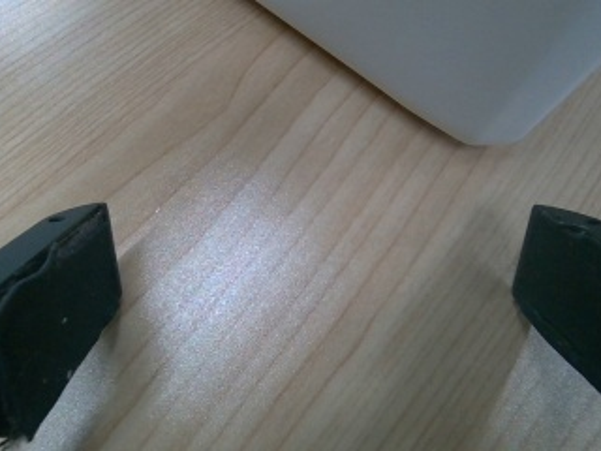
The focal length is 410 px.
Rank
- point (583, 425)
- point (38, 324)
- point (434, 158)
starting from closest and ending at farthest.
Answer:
1. point (38, 324)
2. point (583, 425)
3. point (434, 158)

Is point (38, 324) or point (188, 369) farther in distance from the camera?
point (188, 369)

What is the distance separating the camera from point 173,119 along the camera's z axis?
116 mm

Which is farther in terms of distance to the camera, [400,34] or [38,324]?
[400,34]

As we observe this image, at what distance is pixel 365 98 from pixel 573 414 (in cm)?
9.5

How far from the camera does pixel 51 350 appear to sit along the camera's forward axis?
2.51 inches

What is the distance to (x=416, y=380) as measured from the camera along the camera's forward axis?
3.62 inches

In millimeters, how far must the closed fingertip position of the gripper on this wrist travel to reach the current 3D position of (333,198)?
7

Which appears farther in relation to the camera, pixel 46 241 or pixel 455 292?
pixel 455 292

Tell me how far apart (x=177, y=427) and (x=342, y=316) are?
4.4cm

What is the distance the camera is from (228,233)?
0.339 ft

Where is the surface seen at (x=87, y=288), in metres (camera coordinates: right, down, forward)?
(-0.039, 0.011, 0.073)

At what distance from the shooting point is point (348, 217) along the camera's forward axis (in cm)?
10.7

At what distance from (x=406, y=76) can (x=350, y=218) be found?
4.0 centimetres

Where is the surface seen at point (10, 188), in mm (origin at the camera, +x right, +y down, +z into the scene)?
(-77, -10, 105)

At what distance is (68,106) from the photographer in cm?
11.6

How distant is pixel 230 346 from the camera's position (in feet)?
0.305

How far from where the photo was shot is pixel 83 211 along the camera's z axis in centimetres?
7.7

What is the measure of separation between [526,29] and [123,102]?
103mm

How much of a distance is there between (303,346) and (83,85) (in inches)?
3.87

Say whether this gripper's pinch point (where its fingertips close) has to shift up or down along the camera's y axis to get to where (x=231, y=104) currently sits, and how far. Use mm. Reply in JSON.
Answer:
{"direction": "up", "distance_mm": 31}

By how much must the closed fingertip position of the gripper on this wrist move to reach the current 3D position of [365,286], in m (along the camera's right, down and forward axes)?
(0.013, 0.019, -0.008)

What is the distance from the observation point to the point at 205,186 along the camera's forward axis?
4.25 inches

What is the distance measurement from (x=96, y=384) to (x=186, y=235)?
39 mm

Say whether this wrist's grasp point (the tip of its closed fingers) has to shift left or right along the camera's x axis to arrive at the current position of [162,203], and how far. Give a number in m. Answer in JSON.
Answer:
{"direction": "left", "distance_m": 0.038}

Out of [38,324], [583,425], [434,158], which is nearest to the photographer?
[38,324]

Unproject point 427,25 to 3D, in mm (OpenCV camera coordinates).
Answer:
(29, -45, 93)
